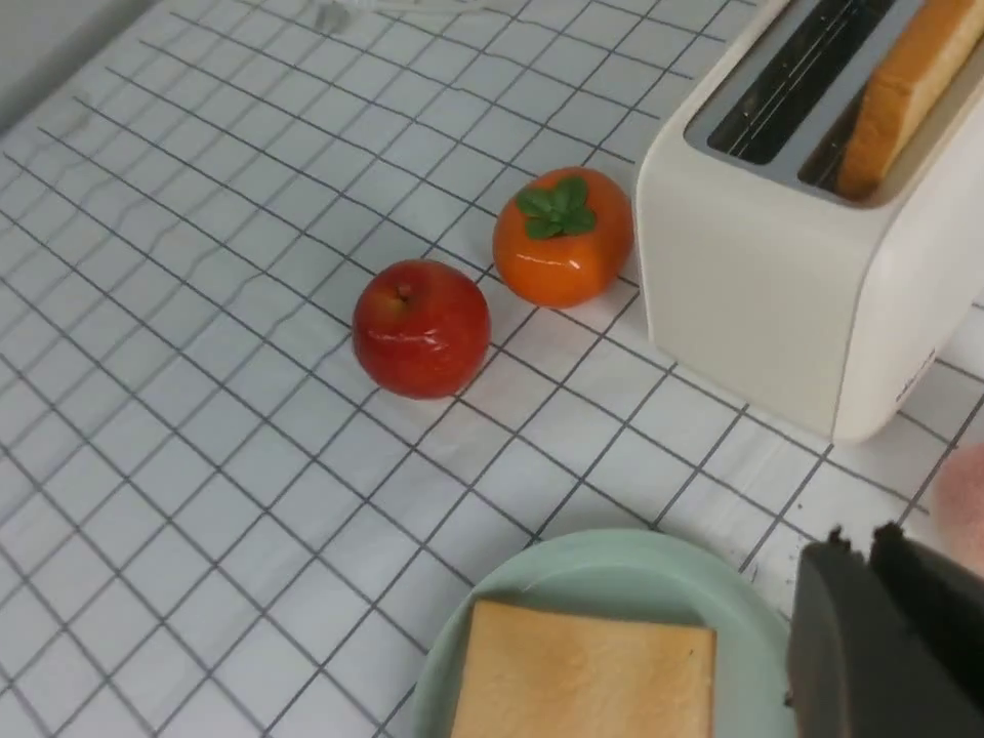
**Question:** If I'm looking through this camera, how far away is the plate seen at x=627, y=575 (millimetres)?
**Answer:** 467 millimetres.

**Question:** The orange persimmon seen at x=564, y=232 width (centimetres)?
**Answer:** 8.8 centimetres.

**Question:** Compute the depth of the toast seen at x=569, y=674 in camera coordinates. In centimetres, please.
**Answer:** 41.7 centimetres.

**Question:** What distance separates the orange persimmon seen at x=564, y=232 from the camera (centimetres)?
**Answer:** 53.4 centimetres.

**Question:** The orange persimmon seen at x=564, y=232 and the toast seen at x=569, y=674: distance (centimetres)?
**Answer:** 24.7 centimetres.

